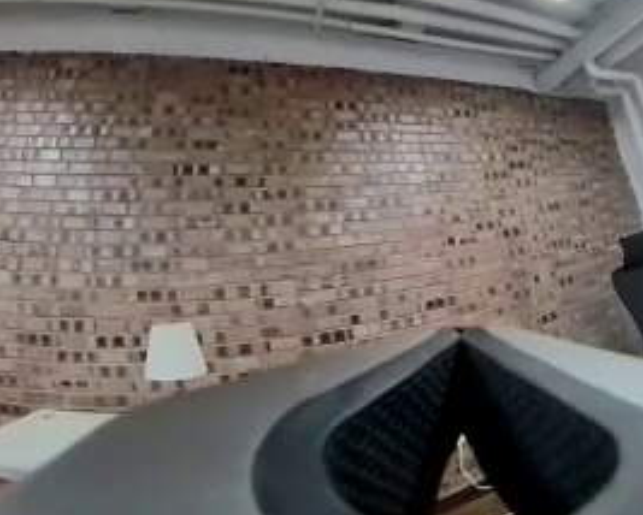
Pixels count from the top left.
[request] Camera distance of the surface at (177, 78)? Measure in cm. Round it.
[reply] around 162cm
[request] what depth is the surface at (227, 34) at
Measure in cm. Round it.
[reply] around 166cm
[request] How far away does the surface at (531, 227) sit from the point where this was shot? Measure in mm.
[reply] around 1847mm
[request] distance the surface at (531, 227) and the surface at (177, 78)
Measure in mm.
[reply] around 2031mm
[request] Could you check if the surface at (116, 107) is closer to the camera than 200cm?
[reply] yes
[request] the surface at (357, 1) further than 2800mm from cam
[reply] no
